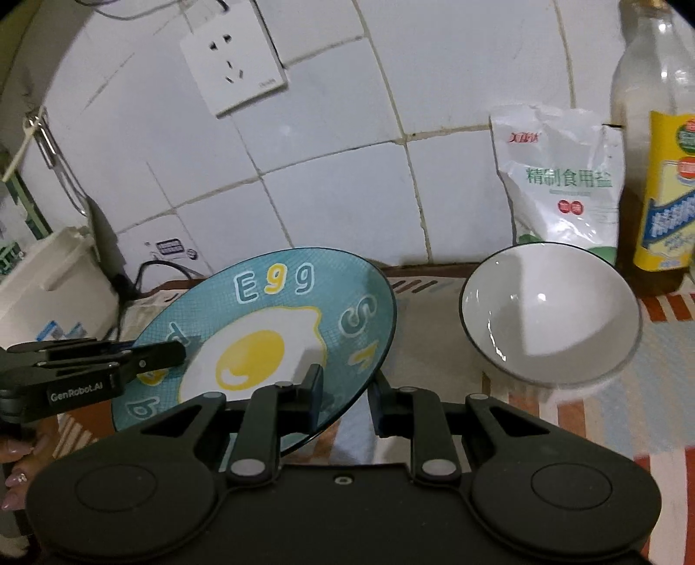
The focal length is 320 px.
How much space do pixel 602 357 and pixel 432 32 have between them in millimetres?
253

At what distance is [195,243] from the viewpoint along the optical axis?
0.41m

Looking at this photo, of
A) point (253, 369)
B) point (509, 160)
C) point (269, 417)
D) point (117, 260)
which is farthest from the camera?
point (117, 260)

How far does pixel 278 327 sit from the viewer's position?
21.1 centimetres

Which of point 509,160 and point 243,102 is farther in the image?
point 243,102

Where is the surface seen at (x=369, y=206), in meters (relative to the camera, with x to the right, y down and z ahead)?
(0.026, -0.091, 0.302)

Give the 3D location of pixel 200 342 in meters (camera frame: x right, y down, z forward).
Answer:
(-0.103, 0.030, 0.219)

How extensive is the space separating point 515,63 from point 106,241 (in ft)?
2.09

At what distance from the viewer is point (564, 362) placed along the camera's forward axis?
0.604ft

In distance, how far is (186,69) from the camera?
0.766 ft

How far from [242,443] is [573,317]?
222 millimetres

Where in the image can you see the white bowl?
(551, 312)

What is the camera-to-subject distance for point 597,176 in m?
0.18

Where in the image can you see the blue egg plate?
(278, 330)

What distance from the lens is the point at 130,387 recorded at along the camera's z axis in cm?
17.1

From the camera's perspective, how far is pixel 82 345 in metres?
0.20

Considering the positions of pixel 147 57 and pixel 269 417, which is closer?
pixel 269 417

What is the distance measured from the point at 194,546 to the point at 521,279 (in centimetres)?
23.2

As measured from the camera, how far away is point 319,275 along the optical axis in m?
0.22

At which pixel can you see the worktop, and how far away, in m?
(434, 304), 0.275 m
